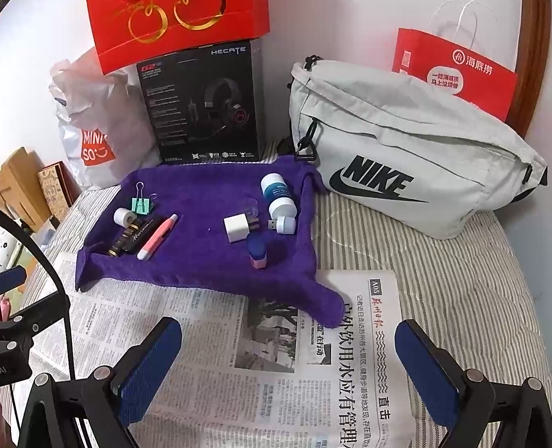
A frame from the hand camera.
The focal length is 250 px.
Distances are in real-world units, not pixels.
The spot at 446,183 lies at a distance from the spot at 120,228 of about 49.0 cm.
From the viewpoint, the spot at 120,228 is farther than the spot at 446,183 by approximately 10.9 cm.
Of the spot at 221,348 and the spot at 370,247, the more distant from the viewpoint is the spot at 370,247.
The distance from the spot at 212,63 to the spot at 317,122 is 19.9 cm.
The picture puts the spot at 439,388 at a depth of 5.6 cm.
The Euclidean distance from the spot at 370,247 to the spot at 439,388 measures 27.2 cm.
